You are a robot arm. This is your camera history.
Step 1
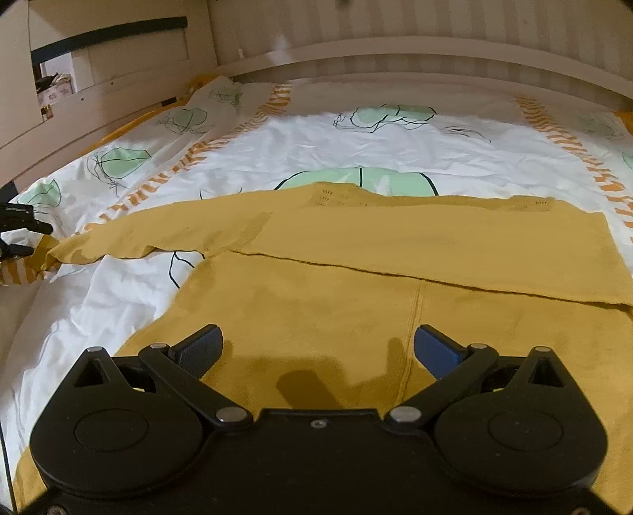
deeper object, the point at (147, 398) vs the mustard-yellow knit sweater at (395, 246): The mustard-yellow knit sweater at (395, 246).
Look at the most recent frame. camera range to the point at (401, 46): 765 millimeters.
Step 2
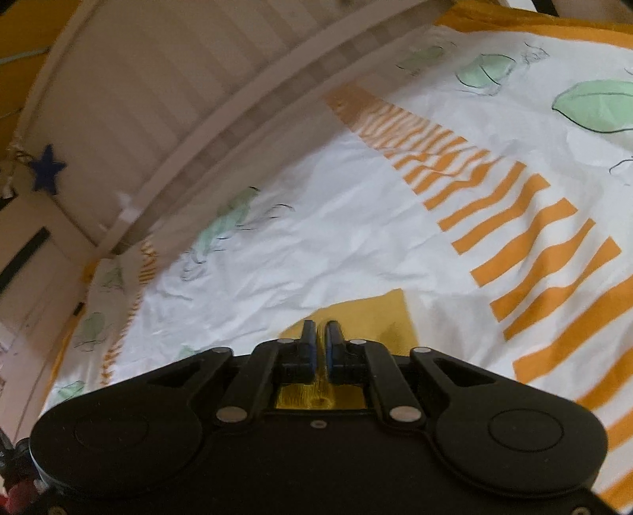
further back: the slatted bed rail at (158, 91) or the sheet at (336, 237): The slatted bed rail.
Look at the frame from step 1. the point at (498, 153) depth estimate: 382 millimeters.
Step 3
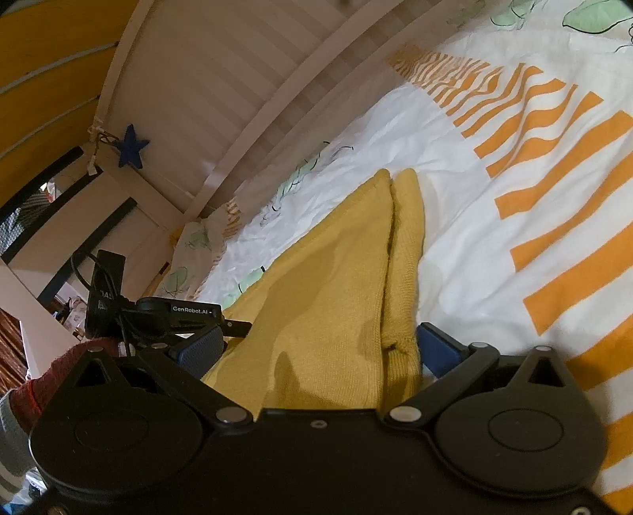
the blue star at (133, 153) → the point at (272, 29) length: 898 millimeters.
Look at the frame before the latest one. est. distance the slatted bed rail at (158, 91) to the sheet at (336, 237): 902 millimeters.
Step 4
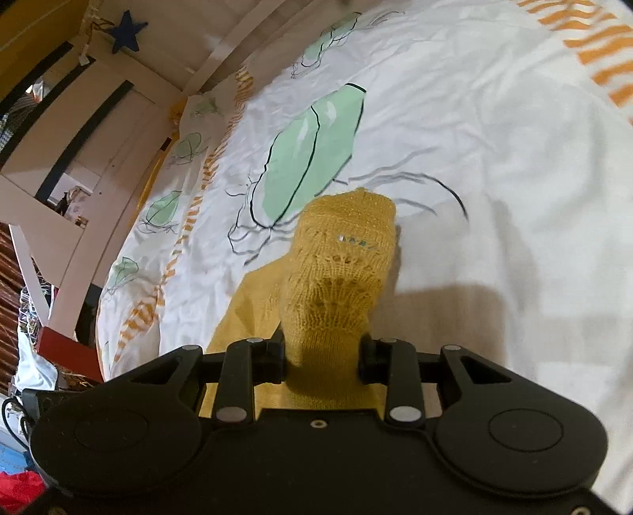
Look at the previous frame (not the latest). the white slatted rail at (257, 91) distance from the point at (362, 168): 830 millimeters.
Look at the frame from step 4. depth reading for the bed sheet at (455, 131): 206 millimeters.
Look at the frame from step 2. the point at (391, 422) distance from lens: 54 millimeters.
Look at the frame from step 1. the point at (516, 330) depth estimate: 149 millimeters.
